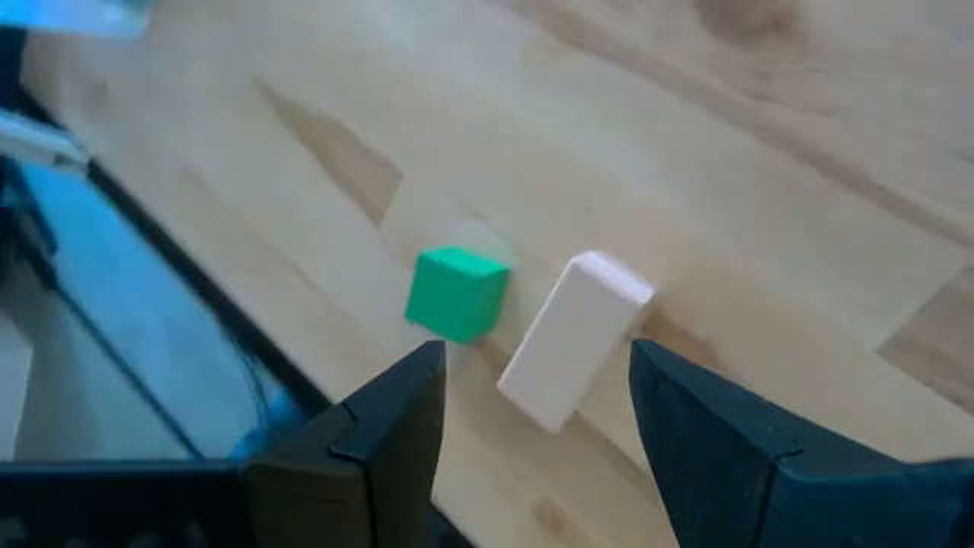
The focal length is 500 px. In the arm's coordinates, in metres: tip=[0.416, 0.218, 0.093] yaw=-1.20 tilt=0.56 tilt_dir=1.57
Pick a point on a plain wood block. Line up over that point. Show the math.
Plain wood block: at (600, 297)
Spot straight below the gripper: (627, 303)
Error right in the picture ≈ -0.009 m
Error up in the picture ≈ 0.000 m
Picture right, in the arm's axes = (cos(yaw), sin(yaw)) = (cos(-1.20), sin(-1.20)) = (0.362, -0.932)
Picture up, in the arm's axes = (-sin(yaw), cos(yaw)) = (0.932, 0.362)
Move = error right · picture right + error up · picture up = -0.009 · (0.362, -0.932) + 0.000 · (0.932, 0.362) = (-0.003, 0.008) m
Goal = tip + move = (0.416, 0.218) + (-0.003, 0.008) = (0.413, 0.226) m
Length of the move = √((-0.003)² + 0.008²) = 0.009 m
Lined up already (within 0.02 m)? 0.009 < 0.02, so yes
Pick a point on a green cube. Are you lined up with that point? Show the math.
Green cube: at (458, 279)
Spot straight below the gripper: (627, 303)
Error right in the picture ≈ -0.066 m
Error up in the picture ≈ 0.002 m
Picture right, in the arm's axes = (cos(yaw), sin(yaw)) = (cos(-1.20), sin(-1.20)) = (0.362, -0.932)
Picture up, in the arm's axes = (-sin(yaw), cos(yaw)) = (0.932, 0.362)
Move = error right · picture right + error up · picture up = -0.066 · (0.362, -0.932) + 0.002 · (0.932, 0.362) = (-0.022, 0.062) m
Goal = tip + move = (0.416, 0.218) + (-0.022, 0.062) = (0.394, 0.280) m
Length of the move = √((-0.022)² + 0.062²) = 0.066 m
Lined up (within 0.02 m)? 0.066 ≥ 0.02, so no
